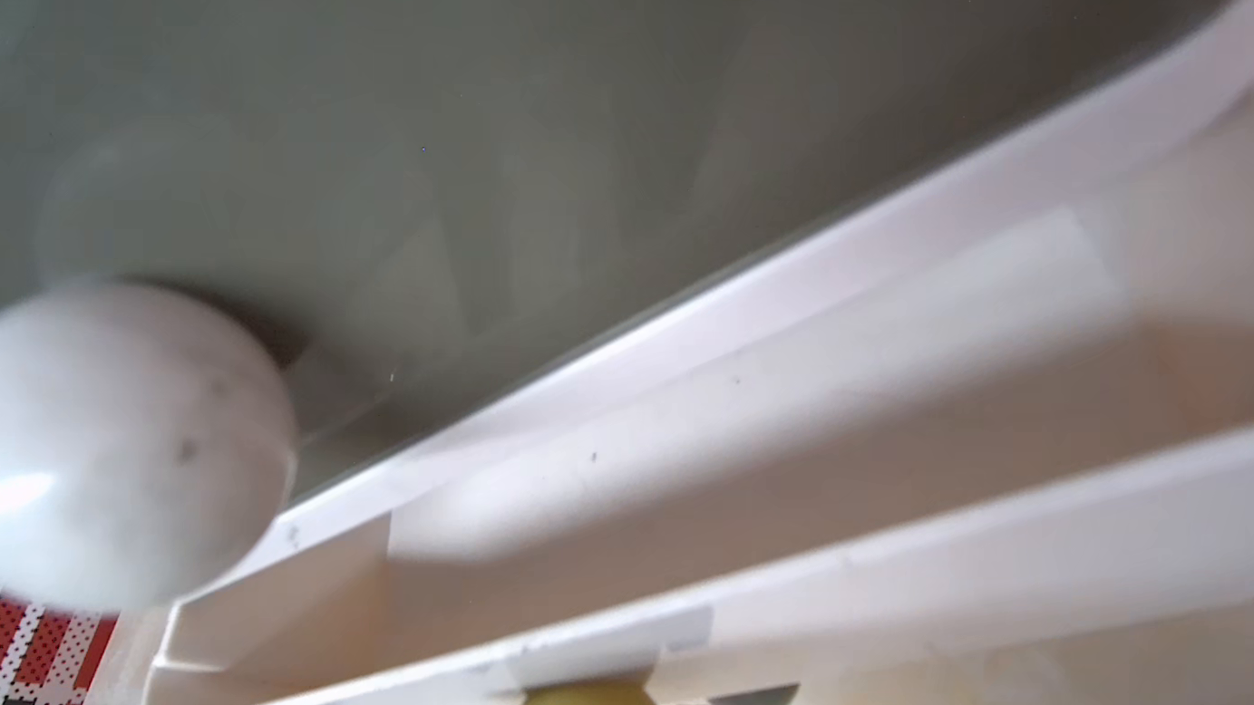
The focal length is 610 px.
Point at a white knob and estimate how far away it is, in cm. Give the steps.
Pixel: (102, 422)
Opposite edges: (85, 285), (122, 609)
Size in the image = √((122 - 85)² + (609 - 285)²) = 326 px
Actual size ≈ 2.7 cm
Depth = focal length × actual size / size in the image = 610 × 2.7 / 326 = 5.1 cm
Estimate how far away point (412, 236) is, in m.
0.05
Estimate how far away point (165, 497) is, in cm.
5.1
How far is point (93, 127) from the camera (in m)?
0.05
